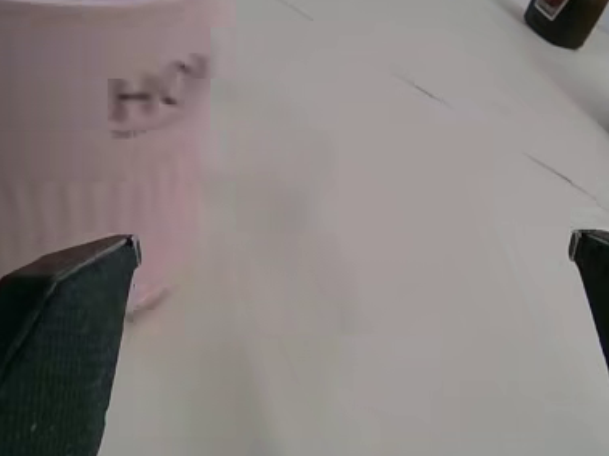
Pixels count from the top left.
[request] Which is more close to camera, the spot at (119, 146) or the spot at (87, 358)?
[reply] spot at (87, 358)
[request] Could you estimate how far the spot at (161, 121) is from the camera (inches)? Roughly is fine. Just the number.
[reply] 6
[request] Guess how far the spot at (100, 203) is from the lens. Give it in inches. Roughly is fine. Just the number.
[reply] 6
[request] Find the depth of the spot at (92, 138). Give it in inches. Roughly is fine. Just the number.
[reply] 6
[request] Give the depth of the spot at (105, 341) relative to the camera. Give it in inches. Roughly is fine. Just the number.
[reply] 4
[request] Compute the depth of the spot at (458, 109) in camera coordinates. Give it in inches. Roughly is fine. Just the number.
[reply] 15
